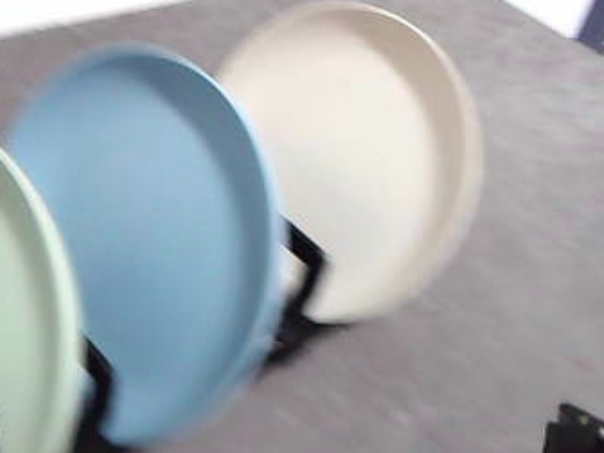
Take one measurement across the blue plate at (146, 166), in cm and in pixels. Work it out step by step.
Real span ≈ 20.1 cm
Opposite edges: (103, 49), (220, 402)
Span in pixels = √((220 - 103)² + (402 - 49)²) = 372 px
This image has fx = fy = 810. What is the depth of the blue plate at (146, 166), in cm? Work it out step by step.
Depth = focal length × real span / span in pixels = 810 × 20.1 / 372 = 43.8 cm
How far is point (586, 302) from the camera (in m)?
0.635
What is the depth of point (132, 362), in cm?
45.6
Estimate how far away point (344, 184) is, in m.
0.544
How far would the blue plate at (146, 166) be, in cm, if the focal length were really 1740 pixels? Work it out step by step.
Depth = focal length × real span / span in pixels = 1740 × 20.1 / 372 = 94.0 cm
